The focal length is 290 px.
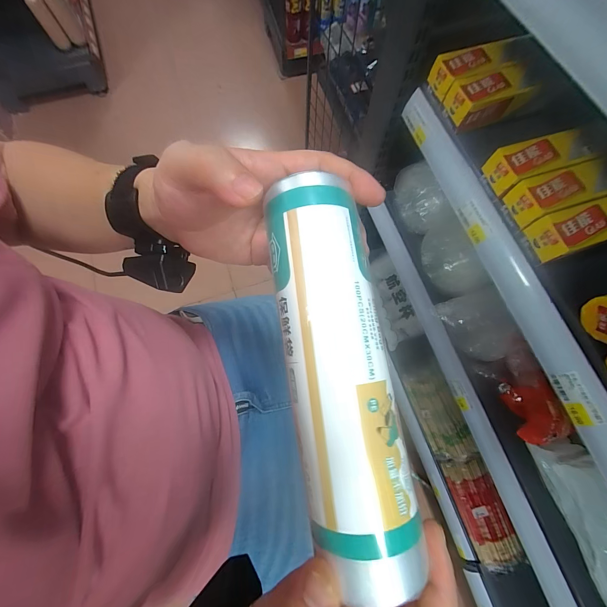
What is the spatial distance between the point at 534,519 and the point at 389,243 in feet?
1.909

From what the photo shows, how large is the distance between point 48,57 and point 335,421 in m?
1.907

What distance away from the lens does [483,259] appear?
15.59 inches

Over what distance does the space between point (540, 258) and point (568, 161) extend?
0.398 ft

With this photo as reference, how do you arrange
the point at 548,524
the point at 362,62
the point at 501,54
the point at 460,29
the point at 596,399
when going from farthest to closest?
the point at 362,62 > the point at 548,524 > the point at 460,29 > the point at 501,54 > the point at 596,399

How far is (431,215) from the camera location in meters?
0.609

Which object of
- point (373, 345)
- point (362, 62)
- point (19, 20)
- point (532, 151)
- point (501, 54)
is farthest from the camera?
point (19, 20)

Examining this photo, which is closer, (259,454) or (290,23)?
(259,454)

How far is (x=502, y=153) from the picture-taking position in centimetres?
34.4

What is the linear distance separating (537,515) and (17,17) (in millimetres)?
2179

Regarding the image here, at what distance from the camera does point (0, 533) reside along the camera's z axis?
141mm

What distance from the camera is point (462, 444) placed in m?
0.725

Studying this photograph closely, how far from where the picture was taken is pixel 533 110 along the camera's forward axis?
0.416 meters

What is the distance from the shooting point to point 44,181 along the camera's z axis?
249mm

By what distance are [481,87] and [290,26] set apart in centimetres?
135.4

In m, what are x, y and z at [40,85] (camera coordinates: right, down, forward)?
(-1.180, -0.978, 1.302)

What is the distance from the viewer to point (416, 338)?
91.1cm

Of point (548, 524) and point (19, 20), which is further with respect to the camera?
point (19, 20)

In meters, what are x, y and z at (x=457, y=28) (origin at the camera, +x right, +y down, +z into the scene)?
(0.236, -0.420, 0.443)

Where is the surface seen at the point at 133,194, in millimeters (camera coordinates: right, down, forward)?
(-133, -85, 226)

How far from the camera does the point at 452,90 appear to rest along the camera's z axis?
390 millimetres

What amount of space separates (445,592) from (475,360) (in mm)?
467

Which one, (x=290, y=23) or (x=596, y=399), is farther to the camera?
(x=290, y=23)
